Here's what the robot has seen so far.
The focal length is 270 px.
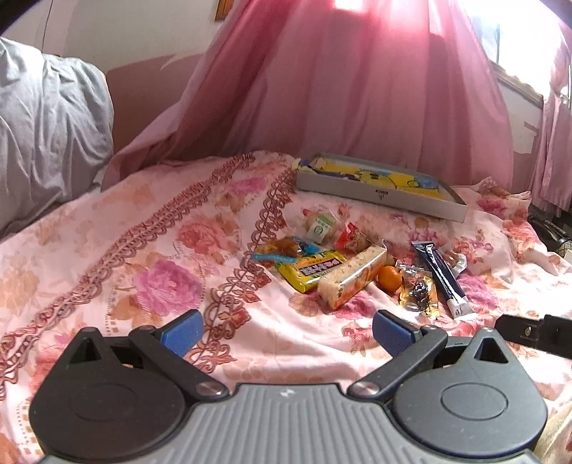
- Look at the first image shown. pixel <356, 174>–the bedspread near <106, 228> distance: 57.7 centimeters
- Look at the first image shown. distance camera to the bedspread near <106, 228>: 34.7 centimeters
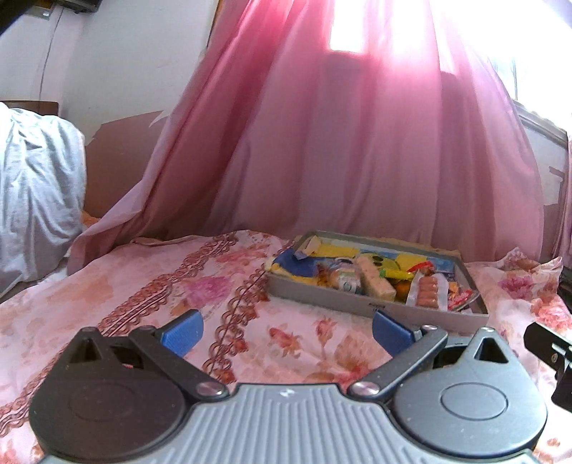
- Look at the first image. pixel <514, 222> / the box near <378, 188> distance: 47.3 centimeters
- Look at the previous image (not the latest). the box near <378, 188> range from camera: 45.9 centimeters
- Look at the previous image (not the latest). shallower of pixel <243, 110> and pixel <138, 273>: pixel <138, 273>
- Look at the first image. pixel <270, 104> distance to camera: 66.3 centimeters
